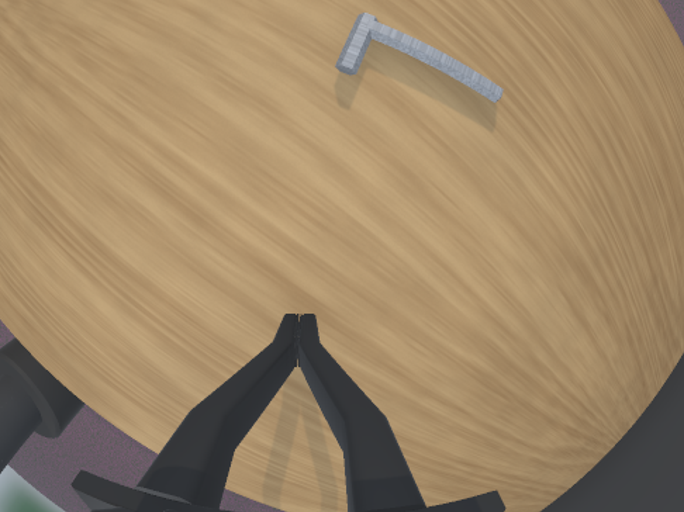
How far should you strafe to line up with the hex key, in cm? Digits only. Use signs: + is right.
4.8

how much do we translate the arm in the plane at right angles to the fingers to target pixel (518, 497)
Answer in cm. Digits only. Positive means right and down.
[23.4, 25.3]

How far in front of the end effector tip, along its axis, is pixel (273, 414), in cm? Digits only.
0.5

